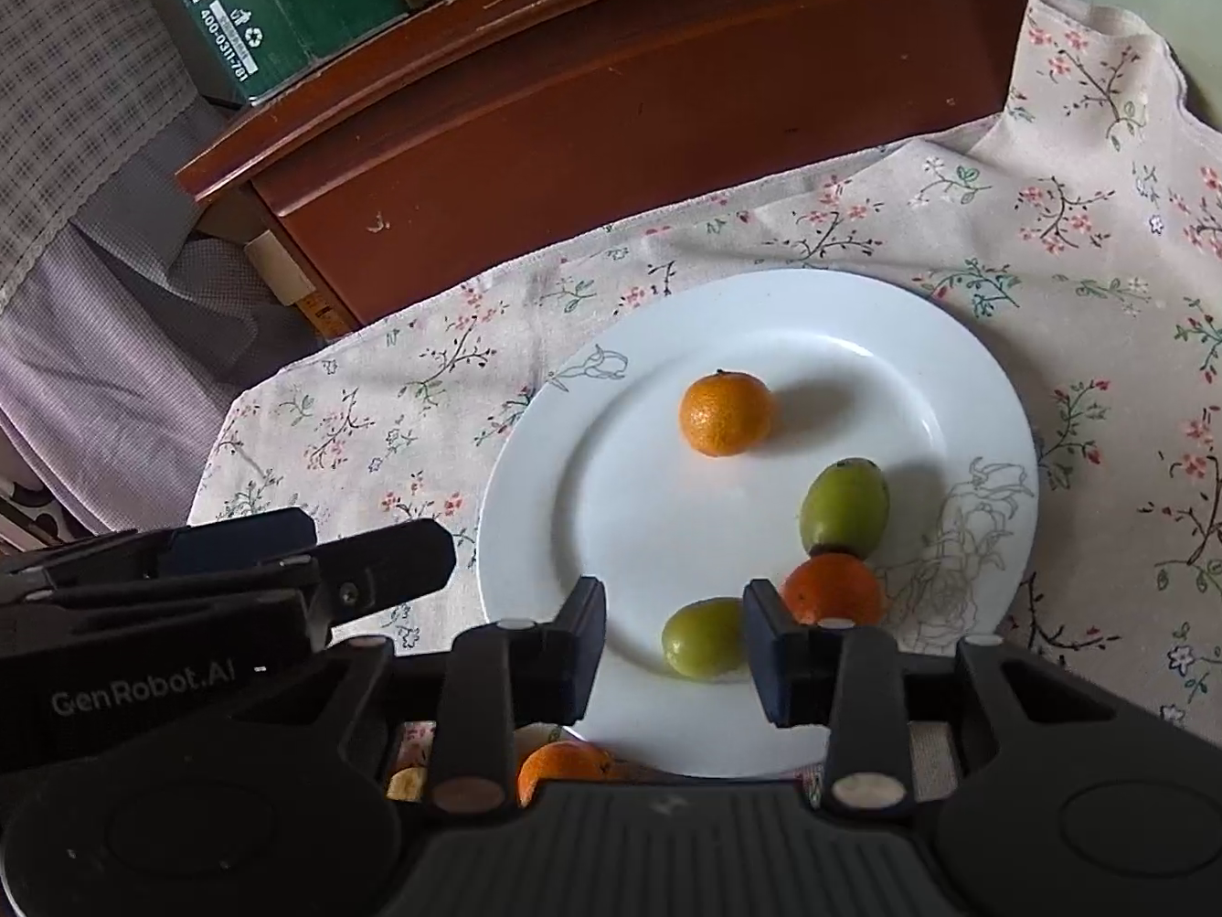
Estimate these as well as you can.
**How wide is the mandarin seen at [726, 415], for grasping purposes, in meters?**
The real width of the mandarin seen at [726, 415] is roughly 0.035 meters.

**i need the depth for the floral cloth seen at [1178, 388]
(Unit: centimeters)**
Looking through the camera, the floral cloth seen at [1178, 388] is about 20.2 centimeters away.

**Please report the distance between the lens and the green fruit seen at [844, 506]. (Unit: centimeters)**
In this image, the depth of the green fruit seen at [844, 506] is roughly 19.7 centimeters.

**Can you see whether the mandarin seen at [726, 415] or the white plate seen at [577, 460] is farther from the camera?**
Measured from the camera, the farther of the mandarin seen at [726, 415] and the white plate seen at [577, 460] is the white plate.

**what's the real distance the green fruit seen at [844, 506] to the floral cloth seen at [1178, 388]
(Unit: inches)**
The estimated distance from the floral cloth seen at [1178, 388] to the green fruit seen at [844, 506] is 5.7 inches.

